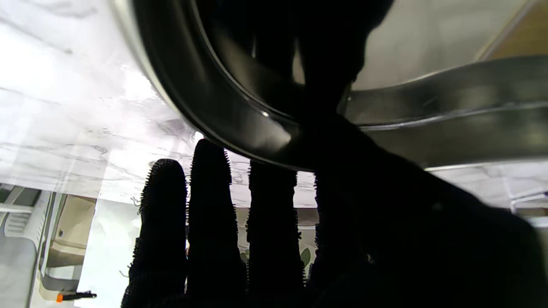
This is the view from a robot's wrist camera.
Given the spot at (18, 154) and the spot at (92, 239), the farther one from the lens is the spot at (92, 239).
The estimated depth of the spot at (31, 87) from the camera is 93 mm.
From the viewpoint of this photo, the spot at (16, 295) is 763 mm away.
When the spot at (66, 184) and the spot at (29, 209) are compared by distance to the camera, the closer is the spot at (66, 184).
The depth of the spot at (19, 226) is 819 mm.
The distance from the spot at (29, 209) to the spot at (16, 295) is 288 mm.
